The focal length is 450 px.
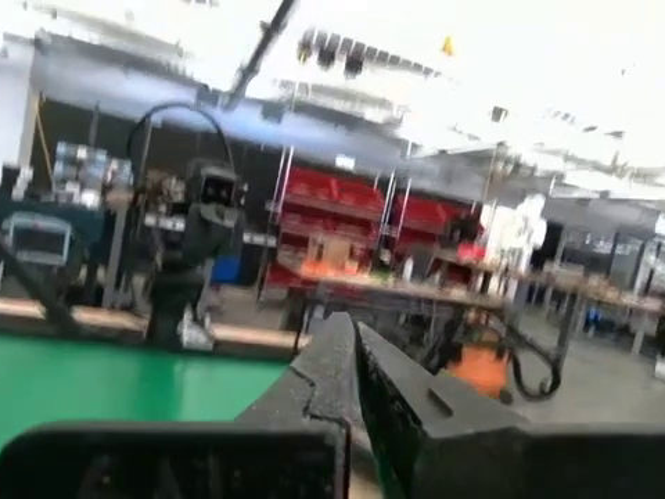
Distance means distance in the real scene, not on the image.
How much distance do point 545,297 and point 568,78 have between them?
2.641m

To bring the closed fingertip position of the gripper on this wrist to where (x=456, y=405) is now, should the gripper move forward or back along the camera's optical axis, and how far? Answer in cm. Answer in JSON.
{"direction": "back", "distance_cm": 4.6}

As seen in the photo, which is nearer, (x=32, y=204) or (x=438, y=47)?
(x=32, y=204)

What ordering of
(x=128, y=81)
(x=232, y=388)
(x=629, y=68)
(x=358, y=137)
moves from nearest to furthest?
(x=232, y=388) → (x=629, y=68) → (x=128, y=81) → (x=358, y=137)

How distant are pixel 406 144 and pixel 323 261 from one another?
2265mm

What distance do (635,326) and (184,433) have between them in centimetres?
712.3

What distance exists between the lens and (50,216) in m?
2.362

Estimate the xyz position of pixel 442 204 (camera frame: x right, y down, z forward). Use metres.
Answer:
(1.225, -0.505, 5.142)

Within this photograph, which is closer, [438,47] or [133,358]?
[133,358]

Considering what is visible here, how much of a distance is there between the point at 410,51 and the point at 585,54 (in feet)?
4.181

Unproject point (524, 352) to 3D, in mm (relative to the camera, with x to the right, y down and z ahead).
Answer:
(1568, 850, 3782)

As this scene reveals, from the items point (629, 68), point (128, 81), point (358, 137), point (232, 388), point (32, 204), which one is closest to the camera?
point (232, 388)

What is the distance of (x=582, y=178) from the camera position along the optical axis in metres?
5.442

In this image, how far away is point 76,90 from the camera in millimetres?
3953

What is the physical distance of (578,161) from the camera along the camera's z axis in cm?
529.6

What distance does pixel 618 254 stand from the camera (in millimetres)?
5465

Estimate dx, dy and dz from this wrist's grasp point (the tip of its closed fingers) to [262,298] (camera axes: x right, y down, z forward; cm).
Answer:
(-73.6, 49.1, 450.2)

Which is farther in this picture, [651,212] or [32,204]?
[651,212]

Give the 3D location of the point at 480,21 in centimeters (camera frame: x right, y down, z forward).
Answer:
(102.7, -159.8, 321.2)

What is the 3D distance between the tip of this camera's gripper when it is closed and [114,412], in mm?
487

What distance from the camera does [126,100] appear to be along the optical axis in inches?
161.96

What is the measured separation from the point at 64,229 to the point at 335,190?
2805mm

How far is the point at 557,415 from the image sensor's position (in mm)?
3352

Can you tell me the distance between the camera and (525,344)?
10.891 feet

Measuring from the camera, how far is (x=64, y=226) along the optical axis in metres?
2.345

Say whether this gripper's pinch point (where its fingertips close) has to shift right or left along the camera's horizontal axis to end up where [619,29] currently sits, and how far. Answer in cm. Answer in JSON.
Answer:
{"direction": "right", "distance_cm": 187.8}

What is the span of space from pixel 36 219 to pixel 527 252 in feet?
10.981
